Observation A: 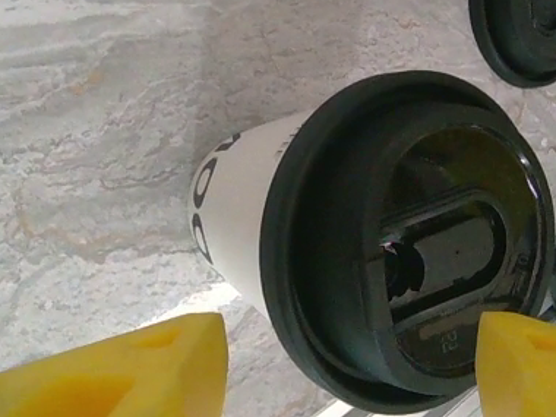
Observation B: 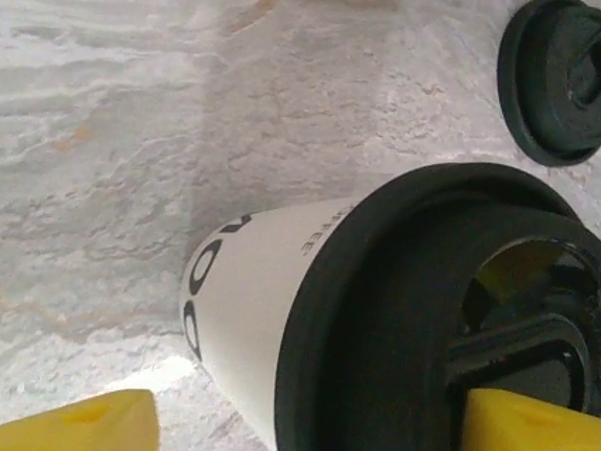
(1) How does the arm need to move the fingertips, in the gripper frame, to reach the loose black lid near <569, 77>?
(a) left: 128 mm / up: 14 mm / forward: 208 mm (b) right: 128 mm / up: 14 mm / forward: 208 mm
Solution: (b) right: 128 mm / up: 14 mm / forward: 208 mm
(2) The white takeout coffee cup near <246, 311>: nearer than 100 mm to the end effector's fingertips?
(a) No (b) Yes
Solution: (b) Yes
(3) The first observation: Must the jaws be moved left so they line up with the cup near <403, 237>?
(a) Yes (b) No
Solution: (b) No
